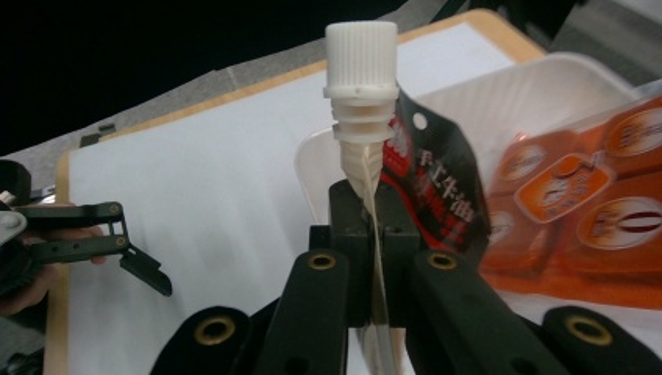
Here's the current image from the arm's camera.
Operator: Not the length, the width: how wide is the ribbed white plastic cap? In cm, please. Leave out the unit.
Robot: 1.8
